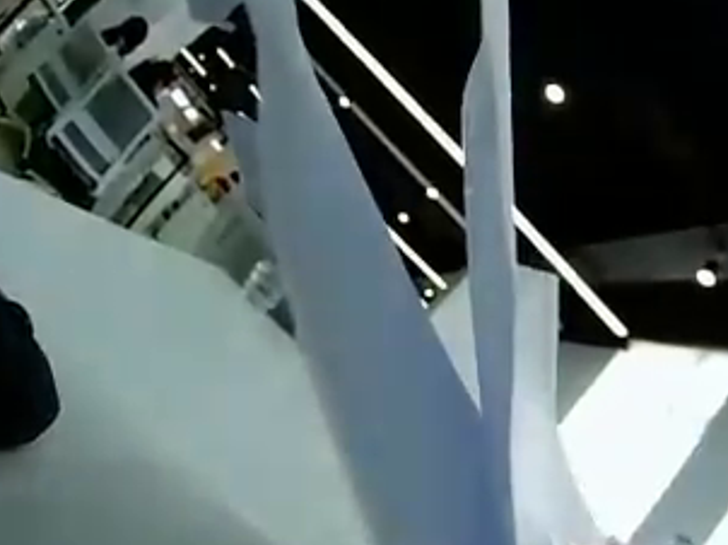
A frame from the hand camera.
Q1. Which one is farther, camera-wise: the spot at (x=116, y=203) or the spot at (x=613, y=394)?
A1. Of the spot at (x=116, y=203) and the spot at (x=613, y=394), the one farther from the camera is the spot at (x=613, y=394).

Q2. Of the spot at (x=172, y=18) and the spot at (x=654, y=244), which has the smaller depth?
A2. Looking at the spot at (x=172, y=18) and the spot at (x=654, y=244), what sits nearer the lens is the spot at (x=654, y=244).

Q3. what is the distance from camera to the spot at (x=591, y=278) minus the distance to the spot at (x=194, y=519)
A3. From the camera, the spot at (x=591, y=278) is more distant than the spot at (x=194, y=519) by 13.9 ft.

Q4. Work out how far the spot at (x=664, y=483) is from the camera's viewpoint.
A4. The spot at (x=664, y=483) sits 9.5 ft from the camera.

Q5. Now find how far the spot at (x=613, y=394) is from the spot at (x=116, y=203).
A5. The distance of the spot at (x=116, y=203) from the spot at (x=613, y=394) is about 14.6 ft.

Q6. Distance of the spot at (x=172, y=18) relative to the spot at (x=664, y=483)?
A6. A string stretched from the spot at (x=664, y=483) to the spot at (x=172, y=18) would measure 23.3 ft.

